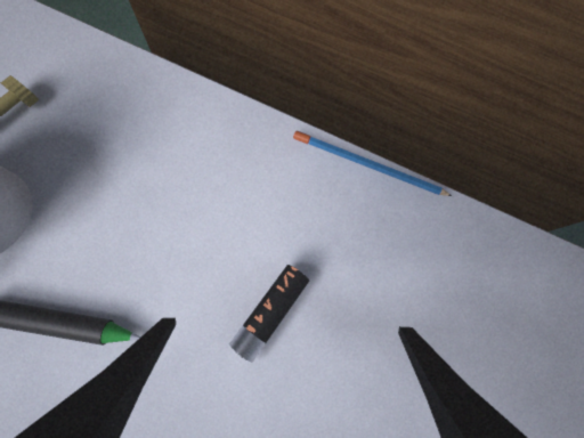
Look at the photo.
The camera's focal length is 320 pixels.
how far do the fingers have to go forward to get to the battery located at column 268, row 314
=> 6.5 centimeters
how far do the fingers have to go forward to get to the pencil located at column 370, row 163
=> 15.3 centimeters
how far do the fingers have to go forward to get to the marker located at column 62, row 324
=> 5.4 centimeters
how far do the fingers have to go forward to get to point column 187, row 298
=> 8.4 centimeters
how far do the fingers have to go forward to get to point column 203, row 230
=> 11.4 centimeters
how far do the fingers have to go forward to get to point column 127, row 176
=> 13.5 centimeters
